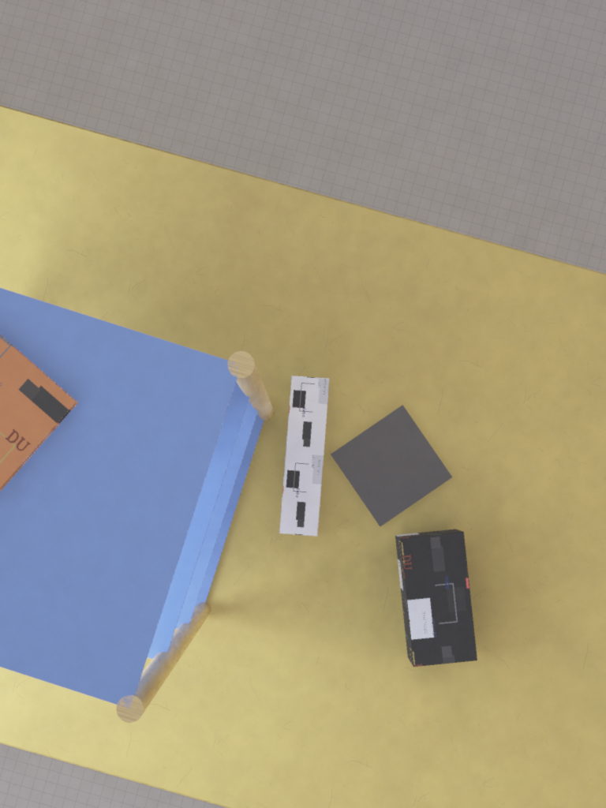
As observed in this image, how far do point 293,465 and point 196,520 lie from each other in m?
0.443

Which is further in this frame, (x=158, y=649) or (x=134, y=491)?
(x=158, y=649)

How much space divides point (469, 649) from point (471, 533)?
15.2cm

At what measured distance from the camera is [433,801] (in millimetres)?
1611

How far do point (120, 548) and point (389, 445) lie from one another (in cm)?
73.6

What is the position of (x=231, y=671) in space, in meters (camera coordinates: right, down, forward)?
(-0.084, 0.313, 1.618)

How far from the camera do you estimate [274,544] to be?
162.6 cm

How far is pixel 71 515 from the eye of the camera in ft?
3.053

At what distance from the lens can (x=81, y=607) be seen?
927 mm

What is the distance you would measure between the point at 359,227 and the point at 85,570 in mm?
815

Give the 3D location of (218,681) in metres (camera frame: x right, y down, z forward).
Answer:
(-0.099, 0.325, 1.618)

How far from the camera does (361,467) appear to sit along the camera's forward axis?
1.628 meters

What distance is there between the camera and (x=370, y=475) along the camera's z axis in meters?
1.627

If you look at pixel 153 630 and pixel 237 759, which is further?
pixel 237 759

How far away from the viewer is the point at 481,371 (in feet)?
5.373

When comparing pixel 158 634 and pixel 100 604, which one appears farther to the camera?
pixel 158 634

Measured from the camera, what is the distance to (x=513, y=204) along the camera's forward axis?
93.47 inches
